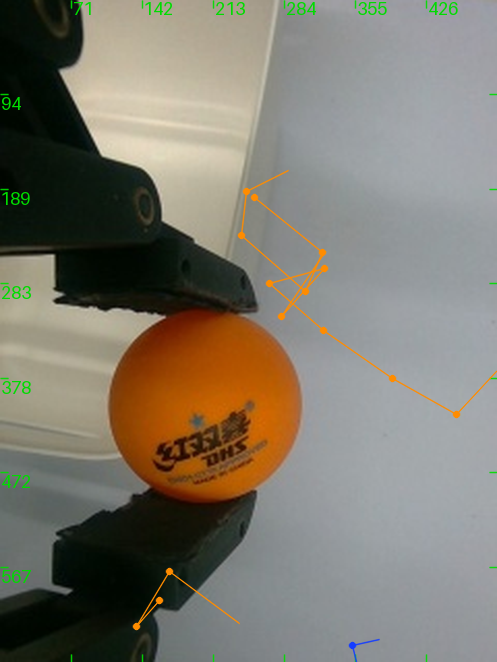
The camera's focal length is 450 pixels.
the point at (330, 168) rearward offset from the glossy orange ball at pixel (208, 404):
26.4 cm.
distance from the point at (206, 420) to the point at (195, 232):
27.2 cm.
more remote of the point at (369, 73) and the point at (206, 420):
The point at (369, 73).
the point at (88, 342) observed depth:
31.4 cm.
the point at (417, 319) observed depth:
30.6 cm.
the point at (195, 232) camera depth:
32.8 cm.
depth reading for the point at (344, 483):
28.5 cm.
